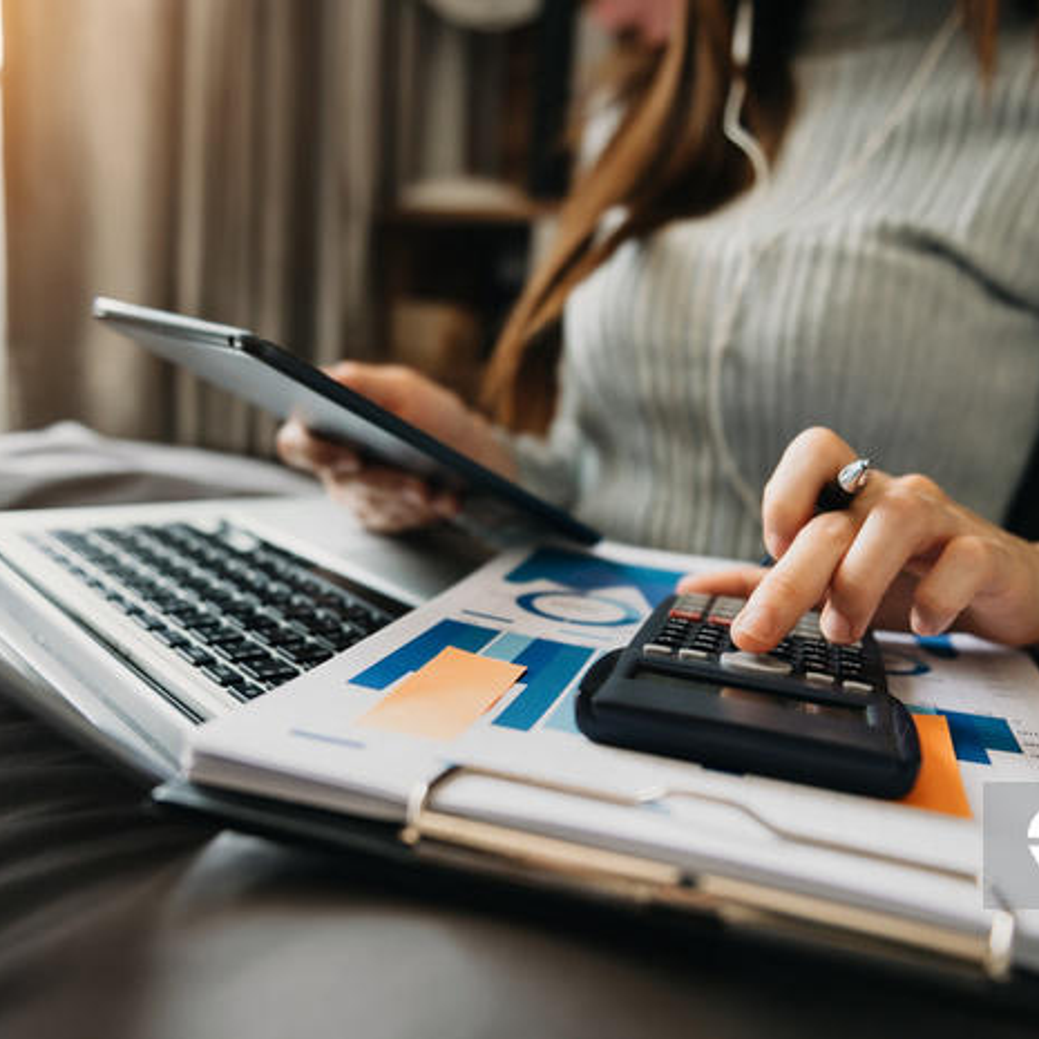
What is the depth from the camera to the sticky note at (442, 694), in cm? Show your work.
Opposite edges: (359, 724), (524, 667)
True size across the line of sight: about 5.7 cm
Size in the image = sqrt((524 - 359)^2 + (724 - 667)^2) = 175 px
Focal length: about 860 px
Depth = focal length * true size / size in the image = 860 * 5.7 / 175 = 28.0 cm
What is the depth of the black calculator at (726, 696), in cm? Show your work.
Opposite edges: (582, 677), (920, 750)
True size across the line of sight: about 10.3 cm
Size in the image = sqrt((920 - 582)^2 + (750 - 677)^2) = 346 px
Depth = focal length * true size / size in the image = 860 * 10.3 / 346 = 25.6 cm
